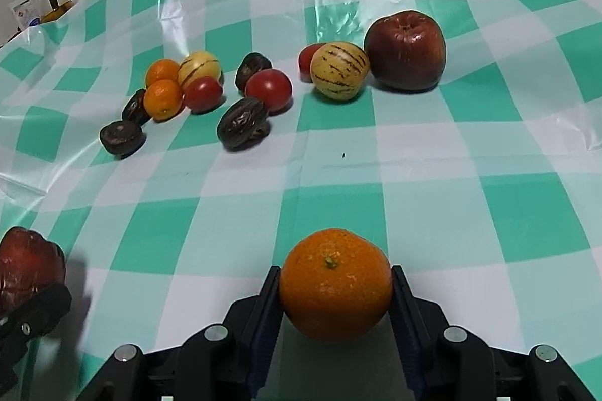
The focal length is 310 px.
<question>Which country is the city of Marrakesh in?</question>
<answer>Marrakesh is in Morocco.</answer>
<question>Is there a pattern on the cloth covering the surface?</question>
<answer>Yes, there is.</answer>
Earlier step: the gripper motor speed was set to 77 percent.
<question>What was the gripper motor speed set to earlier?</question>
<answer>77 percent</answer>
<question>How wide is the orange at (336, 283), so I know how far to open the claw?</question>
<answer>3.8 cm</answer>
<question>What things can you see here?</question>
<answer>An orange citrus fruit, small red and orange round fruits, yellow striped fruits, dark wrinkled objects, larger dark red fruits, black gripper parts and a checked cloth.</answer>
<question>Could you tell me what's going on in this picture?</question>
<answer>A black gripper is at an orange citrus fruit on a green and white checked cloth, with a scattering of other small fruits and dark wrinkled objects further back.</answer>
